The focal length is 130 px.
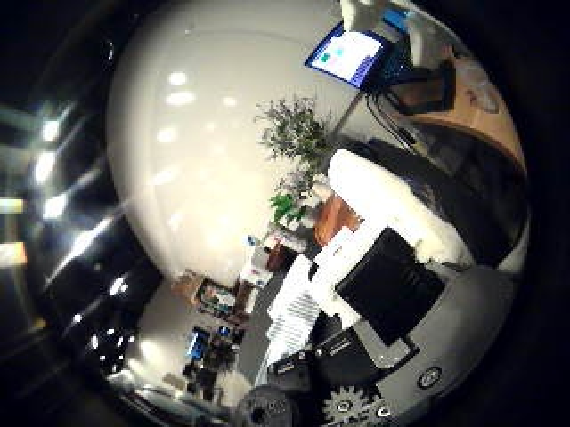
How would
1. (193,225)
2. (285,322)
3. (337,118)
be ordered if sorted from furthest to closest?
(193,225) → (337,118) → (285,322)

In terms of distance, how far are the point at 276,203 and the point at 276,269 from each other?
34.2cm

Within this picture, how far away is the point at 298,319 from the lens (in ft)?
0.858

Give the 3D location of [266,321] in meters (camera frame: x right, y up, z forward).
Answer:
(-0.084, -0.530, 0.528)

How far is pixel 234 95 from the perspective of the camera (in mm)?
564

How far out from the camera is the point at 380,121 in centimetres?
34.8

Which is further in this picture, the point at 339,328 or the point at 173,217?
the point at 173,217

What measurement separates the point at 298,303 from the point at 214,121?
3.216 ft

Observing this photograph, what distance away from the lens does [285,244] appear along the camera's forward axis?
0.611m

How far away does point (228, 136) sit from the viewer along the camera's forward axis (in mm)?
716

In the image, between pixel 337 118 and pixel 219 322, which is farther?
pixel 219 322

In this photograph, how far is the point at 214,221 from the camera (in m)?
1.175

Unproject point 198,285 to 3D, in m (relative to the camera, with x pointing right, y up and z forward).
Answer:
(-1.519, -1.335, 1.950)

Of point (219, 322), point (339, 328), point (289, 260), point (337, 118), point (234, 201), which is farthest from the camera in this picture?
point (219, 322)

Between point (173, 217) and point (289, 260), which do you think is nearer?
point (289, 260)

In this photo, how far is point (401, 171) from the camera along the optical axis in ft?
0.870

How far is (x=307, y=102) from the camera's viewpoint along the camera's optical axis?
1.526 ft

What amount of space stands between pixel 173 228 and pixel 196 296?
135.0 cm

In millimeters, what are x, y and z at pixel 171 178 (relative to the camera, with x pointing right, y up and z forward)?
(-1036, 297, 999)

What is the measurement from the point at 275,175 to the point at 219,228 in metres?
0.793

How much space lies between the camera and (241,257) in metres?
1.417

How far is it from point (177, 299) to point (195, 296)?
3.912 m

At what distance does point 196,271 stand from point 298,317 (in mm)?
2615
